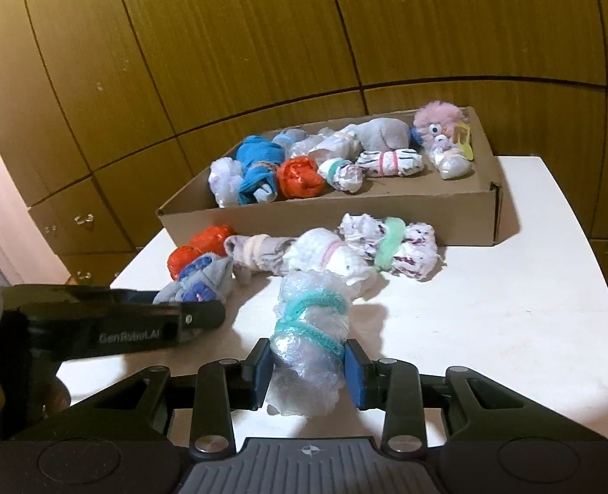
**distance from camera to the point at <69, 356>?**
~11.2 cm

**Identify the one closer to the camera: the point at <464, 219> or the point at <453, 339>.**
the point at <453, 339>

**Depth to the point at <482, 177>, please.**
~26.4 cm

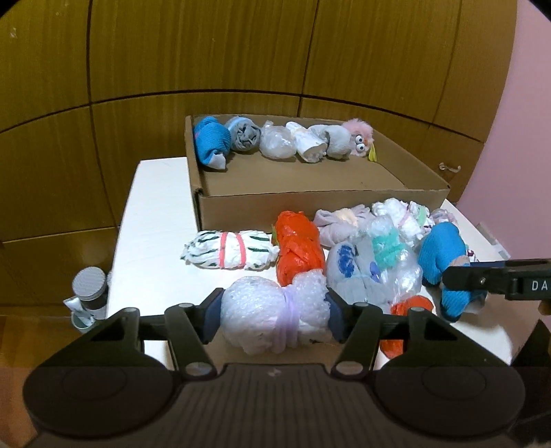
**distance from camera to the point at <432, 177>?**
~29.4 cm

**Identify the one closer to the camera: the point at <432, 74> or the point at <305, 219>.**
the point at <305, 219>

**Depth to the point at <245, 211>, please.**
~21.5 cm

